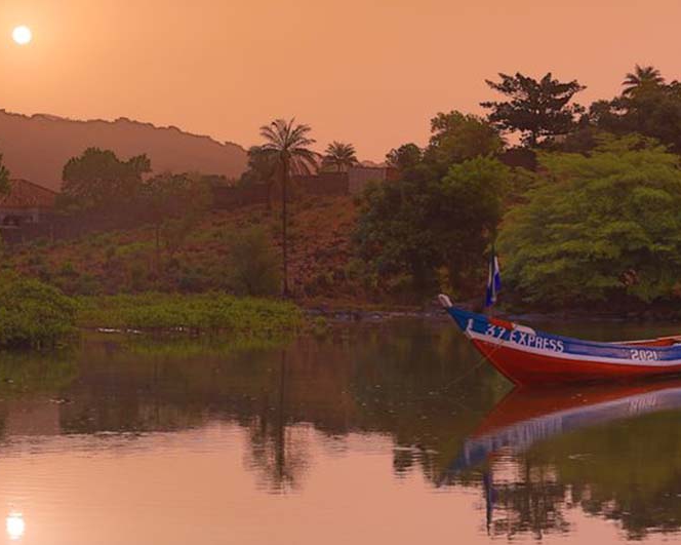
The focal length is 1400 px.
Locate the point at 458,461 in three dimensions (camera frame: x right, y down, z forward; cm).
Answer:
(183, 291, 2155)

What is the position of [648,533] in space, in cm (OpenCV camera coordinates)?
(356, 301, 1605)

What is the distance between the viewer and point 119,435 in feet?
79.1

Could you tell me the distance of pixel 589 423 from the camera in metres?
26.5

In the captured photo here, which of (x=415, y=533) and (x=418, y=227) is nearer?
(x=415, y=533)

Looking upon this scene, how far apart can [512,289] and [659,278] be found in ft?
29.1

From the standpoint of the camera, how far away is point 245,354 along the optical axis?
145 feet

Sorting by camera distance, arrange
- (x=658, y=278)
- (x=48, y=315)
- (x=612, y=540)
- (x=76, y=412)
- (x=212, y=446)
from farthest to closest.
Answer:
(x=658, y=278)
(x=48, y=315)
(x=76, y=412)
(x=212, y=446)
(x=612, y=540)

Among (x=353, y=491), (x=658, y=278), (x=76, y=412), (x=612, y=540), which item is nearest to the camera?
(x=612, y=540)

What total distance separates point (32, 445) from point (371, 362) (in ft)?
64.1

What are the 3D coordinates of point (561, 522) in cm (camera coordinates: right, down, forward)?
(264, 299, 1663)

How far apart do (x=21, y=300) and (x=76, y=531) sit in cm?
3129

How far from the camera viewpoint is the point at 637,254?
2742 inches

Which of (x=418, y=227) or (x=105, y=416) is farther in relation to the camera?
(x=418, y=227)

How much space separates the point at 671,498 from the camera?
1833 cm

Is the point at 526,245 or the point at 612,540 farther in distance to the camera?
the point at 526,245

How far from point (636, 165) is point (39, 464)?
56.7 metres

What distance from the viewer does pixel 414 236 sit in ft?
254

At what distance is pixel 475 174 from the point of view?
7958 centimetres

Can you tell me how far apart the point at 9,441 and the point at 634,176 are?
52.2 metres

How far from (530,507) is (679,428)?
887 centimetres

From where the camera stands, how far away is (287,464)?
21173 mm

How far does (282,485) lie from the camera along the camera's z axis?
63.0 feet
